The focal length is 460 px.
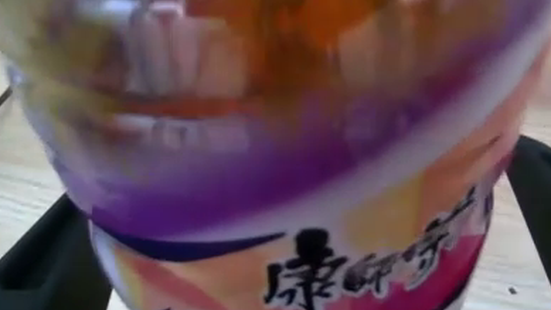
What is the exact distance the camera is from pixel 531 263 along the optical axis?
0.698 feet

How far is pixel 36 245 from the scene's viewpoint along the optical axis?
0.087m

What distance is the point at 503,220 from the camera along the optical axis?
0.235m

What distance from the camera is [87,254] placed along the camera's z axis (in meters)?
0.088

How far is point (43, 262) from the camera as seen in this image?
0.282 feet

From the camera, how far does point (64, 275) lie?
8.1 centimetres

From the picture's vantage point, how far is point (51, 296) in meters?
0.076
